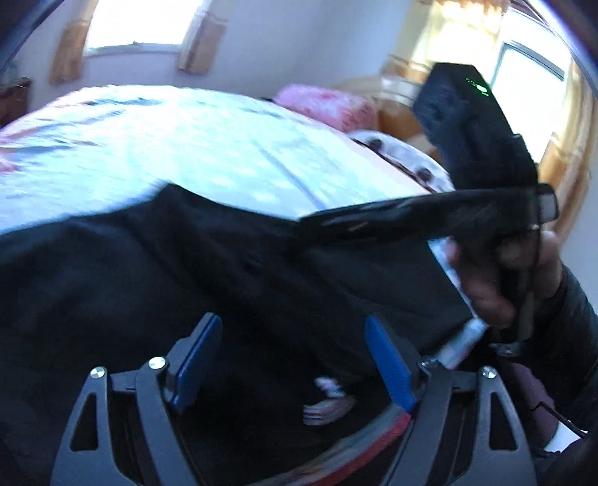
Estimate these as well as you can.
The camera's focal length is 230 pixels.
[request] By what amount is the pink pillow @ x=329, y=104 deeper than the striped cloth @ x=329, y=403?
[a] 965 mm
[b] 520 mm
[reply] [a]
[request] Find the distance between the spot at pixel x=316, y=206 and the camera.
[a] 300 mm
[b] 138 mm
[reply] [a]
[request] What depth does the camera see the spot at pixel x=293, y=208 at?
[a] 276 mm
[b] 138 mm
[c] 69 mm
[reply] [a]
